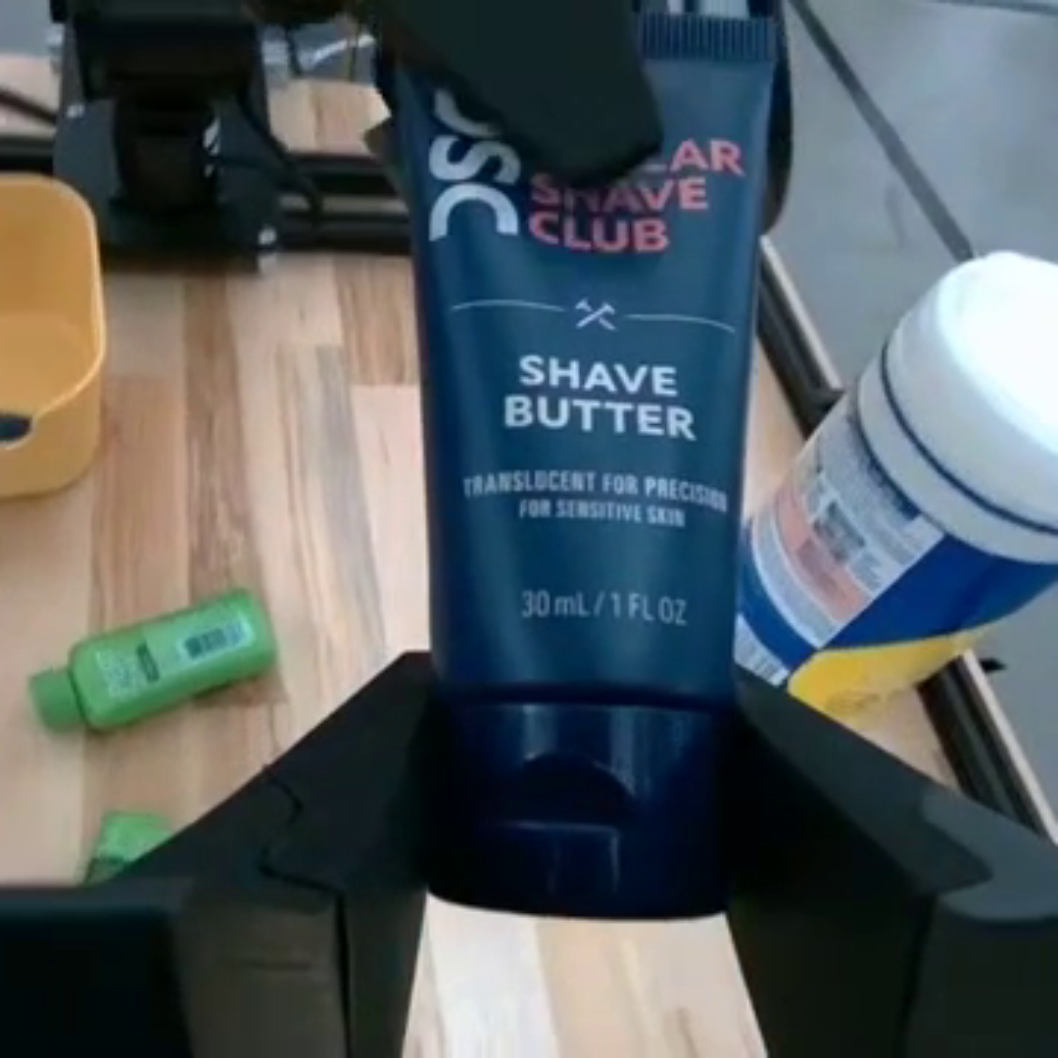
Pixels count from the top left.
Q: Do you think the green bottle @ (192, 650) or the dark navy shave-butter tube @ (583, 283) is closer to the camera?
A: the dark navy shave-butter tube
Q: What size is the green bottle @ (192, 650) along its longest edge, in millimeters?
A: approx. 96 millimeters
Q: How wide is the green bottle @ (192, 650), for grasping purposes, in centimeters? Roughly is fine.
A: approx. 4 centimeters
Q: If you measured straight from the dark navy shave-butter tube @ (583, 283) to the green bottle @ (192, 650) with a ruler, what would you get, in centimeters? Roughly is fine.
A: approx. 34 centimeters
